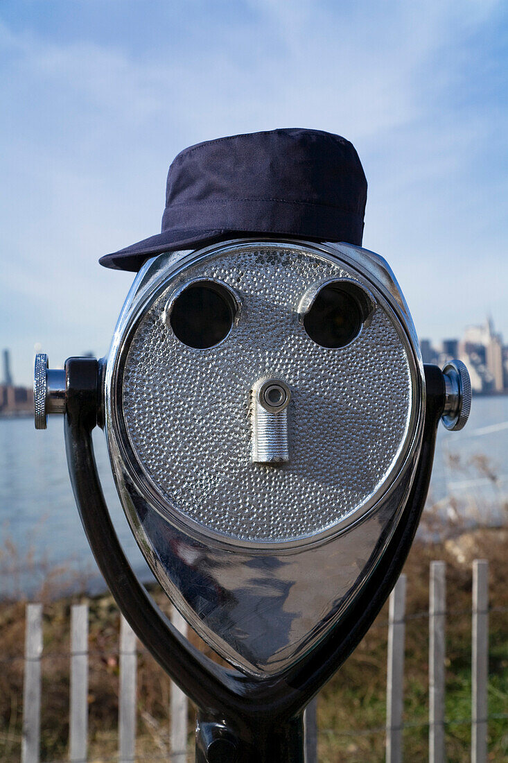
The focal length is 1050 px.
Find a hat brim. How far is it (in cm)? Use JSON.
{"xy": [157, 248], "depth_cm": 104.9}
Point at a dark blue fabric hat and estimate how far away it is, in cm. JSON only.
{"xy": [257, 193], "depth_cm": 105.7}
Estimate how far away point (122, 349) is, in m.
1.002
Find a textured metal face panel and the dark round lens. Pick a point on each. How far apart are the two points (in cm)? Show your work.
Textured metal face panel: pixel (218, 391), depth ≈ 100.6 cm
Dark round lens: pixel (202, 314), depth ≈ 103.2 cm
Difference across the image ≈ 7.7 cm
Depth difference = 103.2 - 100.6 = 2.6 cm
Total distance = √(difference across the image² + depth difference²) = √(7.7² + 2.6²) = 8.1 cm
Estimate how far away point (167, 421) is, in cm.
100.2
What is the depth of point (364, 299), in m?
1.055
